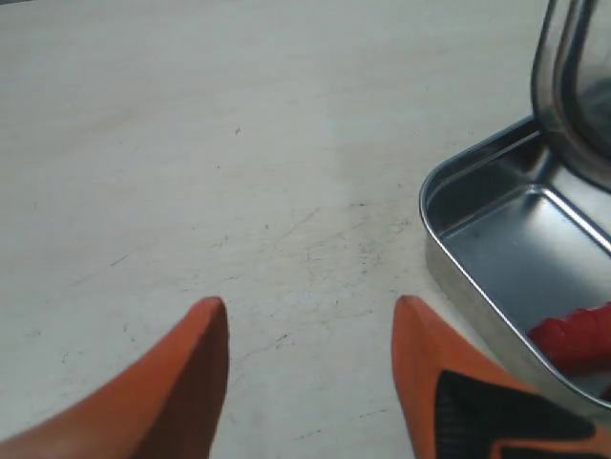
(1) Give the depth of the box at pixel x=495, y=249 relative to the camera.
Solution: The distance between the lens and the box at pixel x=495, y=249 is 304 mm.
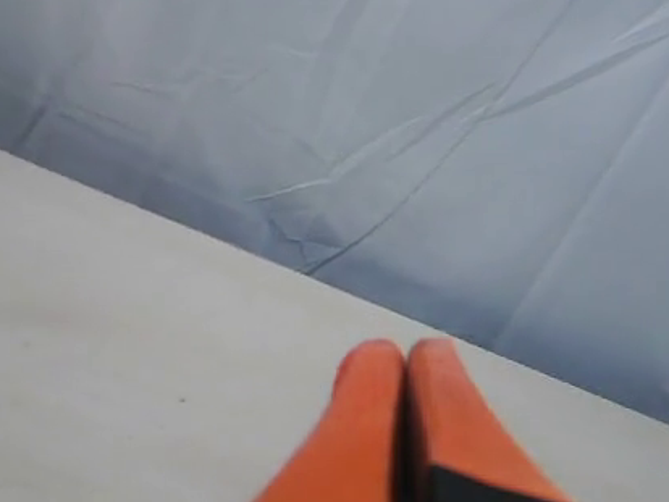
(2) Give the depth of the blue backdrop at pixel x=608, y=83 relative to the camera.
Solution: The distance between the lens and the blue backdrop at pixel x=608, y=83 is 718 mm.
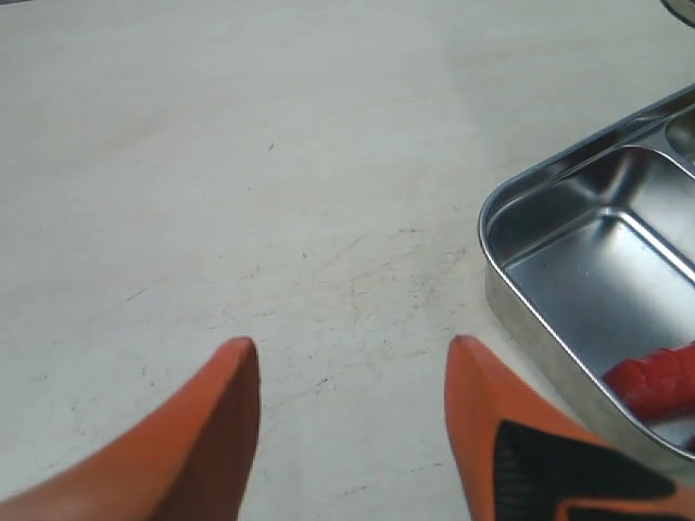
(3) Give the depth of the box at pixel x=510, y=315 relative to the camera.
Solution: The distance between the lens and the box at pixel x=510, y=315 is 266 mm.
